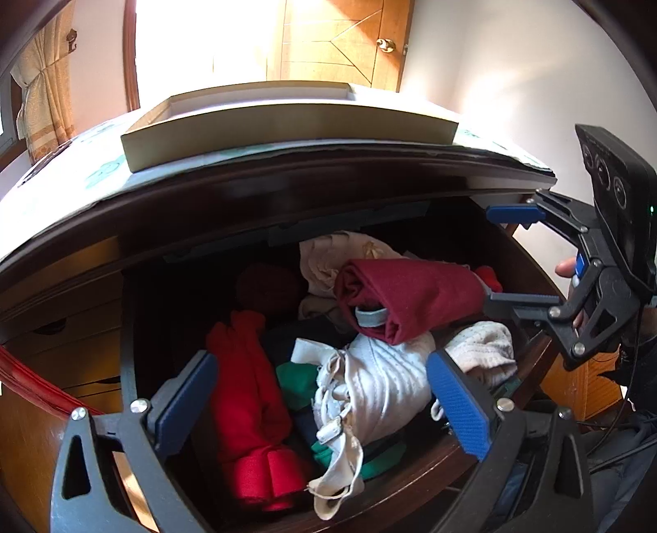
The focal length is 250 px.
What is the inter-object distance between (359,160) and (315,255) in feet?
0.251

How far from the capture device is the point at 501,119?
0.616m

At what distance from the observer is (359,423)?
120 millimetres

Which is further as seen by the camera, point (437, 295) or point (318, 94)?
point (318, 94)

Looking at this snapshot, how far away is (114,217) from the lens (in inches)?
4.08

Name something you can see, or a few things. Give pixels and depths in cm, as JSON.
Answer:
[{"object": "open dark wooden drawer", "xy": [128, 328], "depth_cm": 13.2}, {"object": "white quilted garment", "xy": [382, 386], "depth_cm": 12.9}, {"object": "rolled maroon underwear", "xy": [411, 295], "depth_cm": 14.0}, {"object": "red rolled garment", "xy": [251, 410], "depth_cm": 14.9}, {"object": "shallow cardboard box", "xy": [288, 127], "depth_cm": 14.6}]

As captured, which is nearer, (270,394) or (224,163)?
(224,163)

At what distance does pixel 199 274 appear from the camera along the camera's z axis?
23.6cm

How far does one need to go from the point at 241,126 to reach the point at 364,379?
17.2cm

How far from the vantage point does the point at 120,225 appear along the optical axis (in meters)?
0.109

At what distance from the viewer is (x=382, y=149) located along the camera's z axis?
0.163 metres

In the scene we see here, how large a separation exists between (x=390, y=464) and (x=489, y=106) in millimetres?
1107

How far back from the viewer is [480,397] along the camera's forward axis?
65 mm

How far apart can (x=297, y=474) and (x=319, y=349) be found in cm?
8.6

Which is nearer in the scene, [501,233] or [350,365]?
[350,365]

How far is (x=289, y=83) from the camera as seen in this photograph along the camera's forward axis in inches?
11.65

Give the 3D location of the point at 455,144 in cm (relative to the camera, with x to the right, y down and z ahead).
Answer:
(14.3, -14.5, 20.9)

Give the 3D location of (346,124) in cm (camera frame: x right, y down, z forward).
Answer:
(1.9, -11.6, 15.8)
